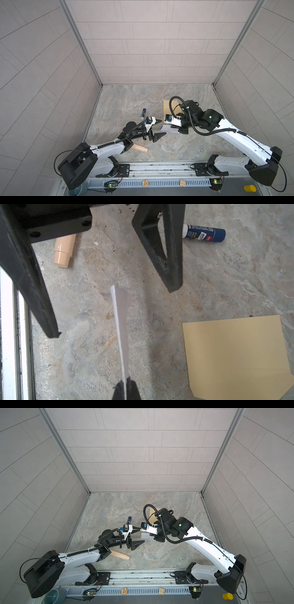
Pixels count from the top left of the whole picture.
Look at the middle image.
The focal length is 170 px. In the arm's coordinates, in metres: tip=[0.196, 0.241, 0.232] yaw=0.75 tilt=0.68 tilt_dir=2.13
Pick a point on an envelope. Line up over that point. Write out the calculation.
Envelope: at (235, 359)
Going straight down, the gripper lands at: (105, 351)
Error right in the picture ~ 0.256 m
Error up in the picture ~ -0.020 m
Picture right, in the arm's axes = (cos(yaw), sin(yaw)) = (cos(0.75), sin(0.75)) = (0.732, 0.682)
Picture up, in the arm's axes = (-sin(yaw), cos(yaw)) = (-0.682, 0.732)
Move = error right * picture right + error up * picture up = 0.256 * (0.732, 0.682) + (-0.020) * (-0.682, 0.732) = (0.201, 0.160) m
Goal = tip + move = (0.196, 0.241) + (0.201, 0.160) = (0.397, 0.401) m
Length of the move = sqrt(0.201**2 + 0.160**2) = 0.257 m
Lined up before the move (within 0.02 m)? 0.257 >= 0.02, so no
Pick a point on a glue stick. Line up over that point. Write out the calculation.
Glue stick: at (203, 233)
Going straight down, the gripper lands at: (105, 351)
Error right in the picture ~ 0.193 m
Error up in the picture ~ 0.213 m
Picture right, in the arm's axes = (cos(yaw), sin(yaw)) = (cos(0.75), sin(0.75)) = (0.732, 0.682)
Picture up, in the arm's axes = (-sin(yaw), cos(yaw)) = (-0.682, 0.732)
Move = error right * picture right + error up * picture up = 0.193 * (0.732, 0.682) + 0.213 * (-0.682, 0.732) = (-0.004, 0.288) m
Goal = tip + move = (0.196, 0.241) + (-0.004, 0.288) = (0.192, 0.529) m
Length of the move = sqrt((-0.004)**2 + 0.288**2) = 0.288 m
Lined up before the move (within 0.02 m)? 0.288 >= 0.02, so no
